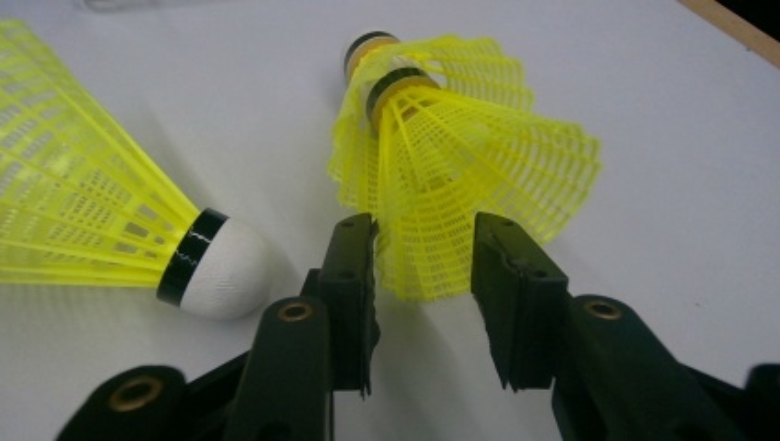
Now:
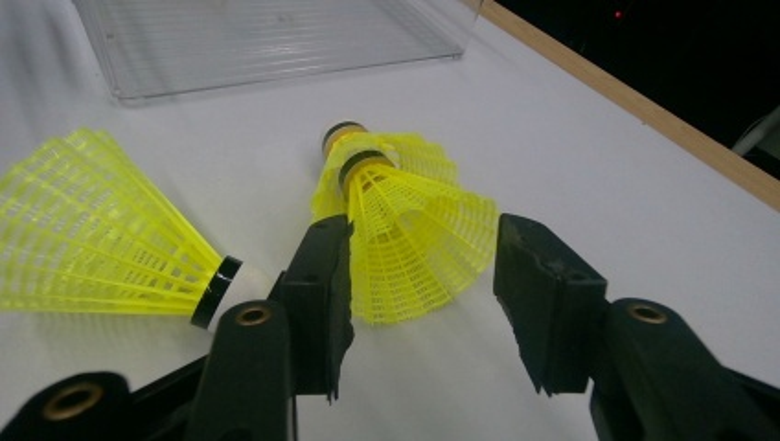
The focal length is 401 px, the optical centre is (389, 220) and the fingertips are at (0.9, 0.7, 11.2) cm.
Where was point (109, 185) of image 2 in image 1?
[17, 101]
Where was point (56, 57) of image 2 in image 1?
out of view
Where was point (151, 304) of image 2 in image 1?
[101, 272]
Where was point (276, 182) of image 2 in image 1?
[285, 112]
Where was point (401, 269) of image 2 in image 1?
[442, 229]
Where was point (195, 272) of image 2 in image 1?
[159, 231]
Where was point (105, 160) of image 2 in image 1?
[12, 62]
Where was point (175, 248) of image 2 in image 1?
[129, 197]
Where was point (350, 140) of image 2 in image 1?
[381, 55]
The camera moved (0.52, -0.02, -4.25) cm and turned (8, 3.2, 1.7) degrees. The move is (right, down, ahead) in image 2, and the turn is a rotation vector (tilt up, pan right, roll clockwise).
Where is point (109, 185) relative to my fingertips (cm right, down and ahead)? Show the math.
In image 1: (17, 101)
Lens distortion: small
Corrected for the turn = (17, 101) rotated by (-8, -3.2, -1.7) degrees = (-17, 167)
Shift in x = -17 - 109 = -126 px
Pixels from centre = -17 - 389 = -406 px
Depth = (focal length × move right - pixels from centre × move ahead) / shift = (401 × 0.52 - (-406) × (-4.25)) / (-126) = (208.52 - 1725.5) / (-126) = -1516.98 / (-126) = 12.0 cm
Right of the camera = (x - centre x) × depth / focal length = (109 - 389) × 12.0 / 401 = -8.4 cm
Down from the camera = (y - centre y) × depth / focal length = (185 - 220) × 12.0 / 401 = -1.0 cm
Offset = (right, down, depth) - fingertips = (-8.4, -1.0, 12.0) - (0.9, 0.7, 11.2) = (-9.3, -1.7, 0.8) cm
Between the fingers? no
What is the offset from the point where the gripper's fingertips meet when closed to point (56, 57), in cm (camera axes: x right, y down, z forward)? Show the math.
In image 1: out of view, so can't triangulate
Depth by eye ≈ 23.3 cm
Right of the camera ≈ -19.5 cm
Down from the camera ≈ -9.5 cm
Offset = (right, down, depth) - fingertips = (-19.5, -9.5, 23.3) - (0.9, 0.7, 11.2) = (-20.4, -10.2, 12.1) cm
Between the fingers? no
